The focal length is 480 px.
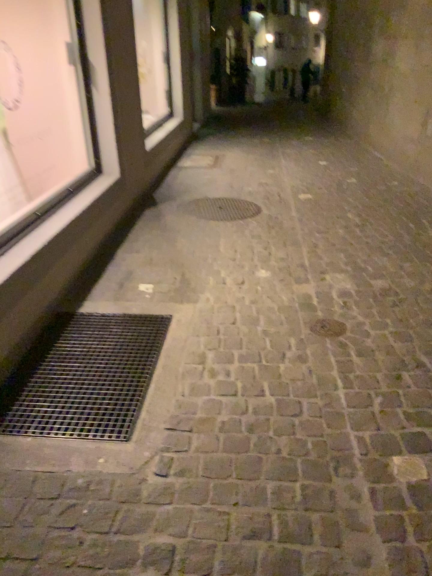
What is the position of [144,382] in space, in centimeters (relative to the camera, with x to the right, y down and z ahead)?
(-31, 43, 205)

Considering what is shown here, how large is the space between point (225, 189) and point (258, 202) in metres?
0.50

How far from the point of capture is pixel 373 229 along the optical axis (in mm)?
3512

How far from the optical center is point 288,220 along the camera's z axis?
3.78 m

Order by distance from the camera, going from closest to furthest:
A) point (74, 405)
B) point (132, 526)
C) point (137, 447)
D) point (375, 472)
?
point (132, 526) → point (375, 472) → point (137, 447) → point (74, 405)

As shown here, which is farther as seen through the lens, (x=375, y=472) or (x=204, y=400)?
(x=204, y=400)

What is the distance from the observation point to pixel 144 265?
3090 millimetres

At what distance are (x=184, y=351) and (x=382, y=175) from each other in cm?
334

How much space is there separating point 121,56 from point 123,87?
0.77 feet

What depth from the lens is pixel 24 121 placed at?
3600 millimetres

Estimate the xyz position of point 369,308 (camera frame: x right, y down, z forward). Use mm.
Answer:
(817, 141, 2535)

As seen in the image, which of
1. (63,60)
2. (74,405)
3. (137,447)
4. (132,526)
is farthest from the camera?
(63,60)

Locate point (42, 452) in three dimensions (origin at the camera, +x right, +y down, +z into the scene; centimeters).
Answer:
(-62, 61, 171)

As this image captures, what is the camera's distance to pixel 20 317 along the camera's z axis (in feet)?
7.54

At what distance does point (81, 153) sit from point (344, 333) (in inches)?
101

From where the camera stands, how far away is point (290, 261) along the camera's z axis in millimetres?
3115

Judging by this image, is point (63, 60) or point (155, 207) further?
point (155, 207)

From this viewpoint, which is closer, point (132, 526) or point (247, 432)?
point (132, 526)

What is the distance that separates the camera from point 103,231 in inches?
136

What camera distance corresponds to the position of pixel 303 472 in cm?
160

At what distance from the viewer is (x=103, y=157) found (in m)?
3.80

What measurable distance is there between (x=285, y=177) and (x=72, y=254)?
2648 mm

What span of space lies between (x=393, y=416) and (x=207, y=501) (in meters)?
0.79
